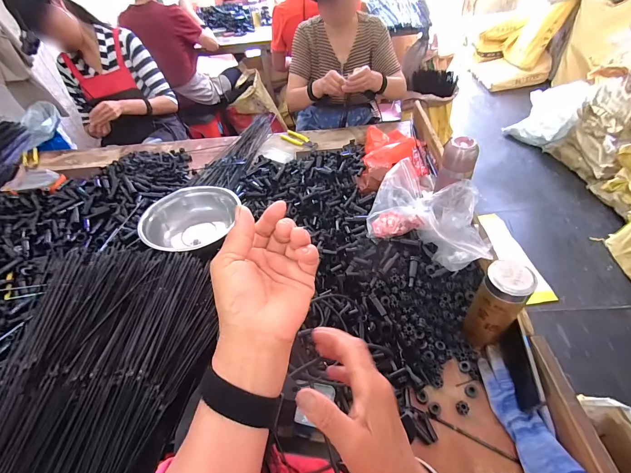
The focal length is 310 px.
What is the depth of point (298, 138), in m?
1.116
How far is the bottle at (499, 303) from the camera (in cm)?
50.6
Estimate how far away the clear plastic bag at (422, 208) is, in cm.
66.6
